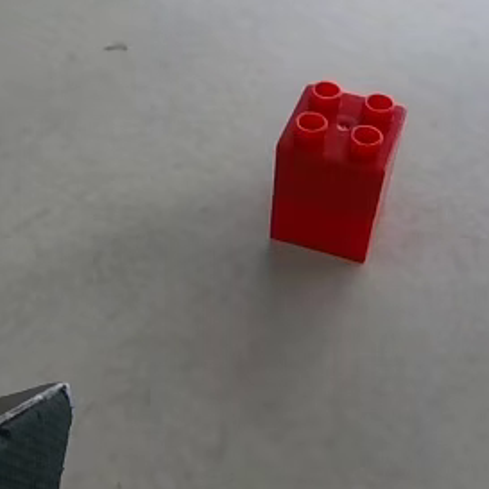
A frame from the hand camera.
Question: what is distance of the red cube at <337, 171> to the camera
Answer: Around 188mm

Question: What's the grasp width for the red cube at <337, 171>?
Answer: Around 31mm

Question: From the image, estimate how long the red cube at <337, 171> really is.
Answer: Around 47mm

